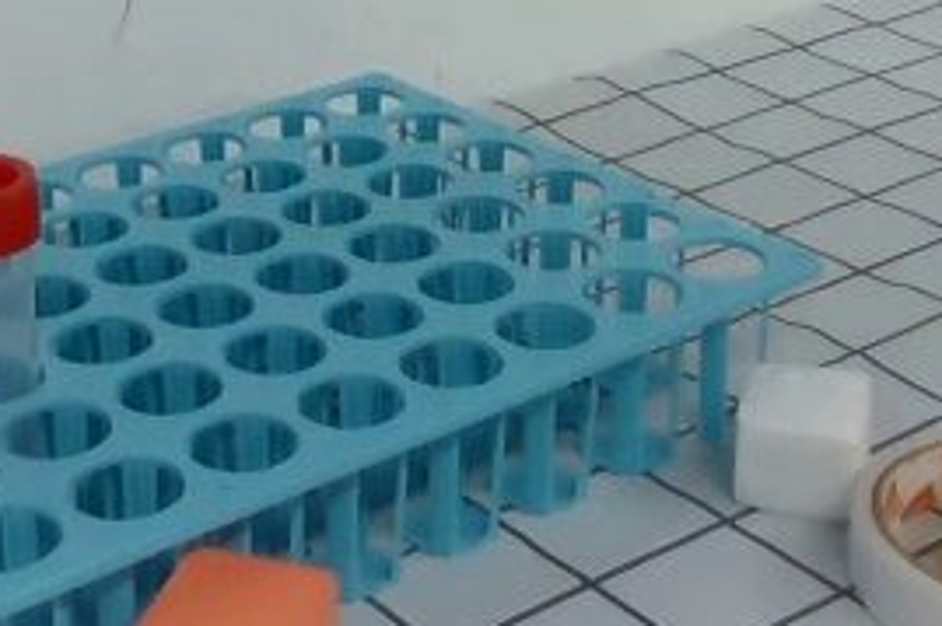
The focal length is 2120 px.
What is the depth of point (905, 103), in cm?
93.0
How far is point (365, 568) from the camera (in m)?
0.553
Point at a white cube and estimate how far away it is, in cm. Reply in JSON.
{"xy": [807, 417], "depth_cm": 58.9}
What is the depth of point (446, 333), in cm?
57.1
